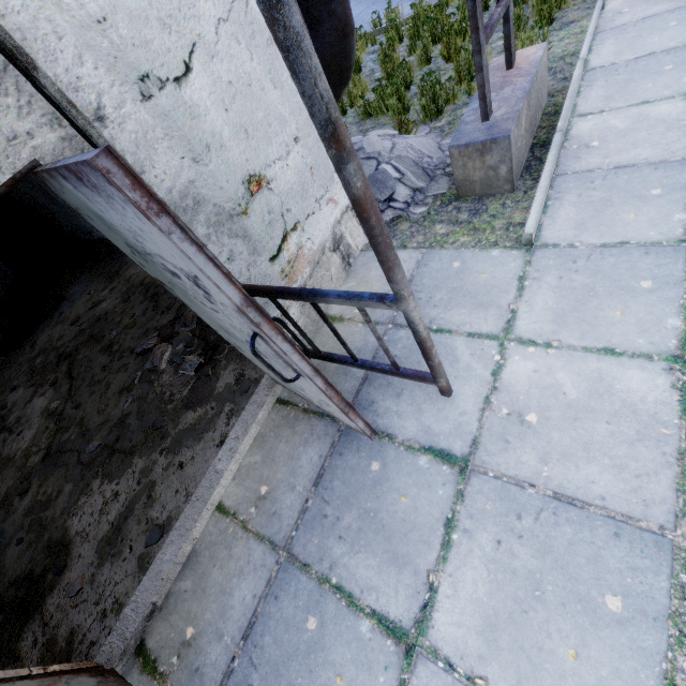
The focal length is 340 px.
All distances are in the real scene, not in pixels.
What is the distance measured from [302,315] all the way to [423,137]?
123 inches

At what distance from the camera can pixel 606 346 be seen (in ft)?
7.47

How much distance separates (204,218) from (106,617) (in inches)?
121

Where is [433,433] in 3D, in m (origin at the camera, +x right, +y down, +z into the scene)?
(0.64, 0.64, 2.44)

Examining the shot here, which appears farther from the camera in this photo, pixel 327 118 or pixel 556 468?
pixel 556 468

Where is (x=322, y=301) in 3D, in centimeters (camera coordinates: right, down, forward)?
(-13, -26, 214)

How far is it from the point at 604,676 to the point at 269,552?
1.92 m

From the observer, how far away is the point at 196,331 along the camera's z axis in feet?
14.0

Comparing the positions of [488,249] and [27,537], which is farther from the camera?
[27,537]

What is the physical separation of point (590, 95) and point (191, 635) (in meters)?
6.30

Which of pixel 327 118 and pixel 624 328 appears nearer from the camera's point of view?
pixel 327 118

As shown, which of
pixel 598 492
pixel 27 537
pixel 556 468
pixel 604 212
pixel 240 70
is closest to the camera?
pixel 598 492

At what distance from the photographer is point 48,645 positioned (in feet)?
8.75

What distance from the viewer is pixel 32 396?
5305mm

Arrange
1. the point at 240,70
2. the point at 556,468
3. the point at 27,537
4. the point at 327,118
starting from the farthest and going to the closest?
1. the point at 27,537
2. the point at 240,70
3. the point at 556,468
4. the point at 327,118

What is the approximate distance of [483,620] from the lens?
1774mm

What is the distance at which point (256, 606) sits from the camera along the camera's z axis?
2.28 meters

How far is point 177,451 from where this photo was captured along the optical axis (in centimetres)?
328

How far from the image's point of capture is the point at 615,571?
5.49 ft

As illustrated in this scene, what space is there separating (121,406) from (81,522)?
1271mm

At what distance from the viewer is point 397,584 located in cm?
202

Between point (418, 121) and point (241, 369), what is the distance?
177 inches

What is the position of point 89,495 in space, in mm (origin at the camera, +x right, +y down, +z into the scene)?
(-2551, 1537, 3451)
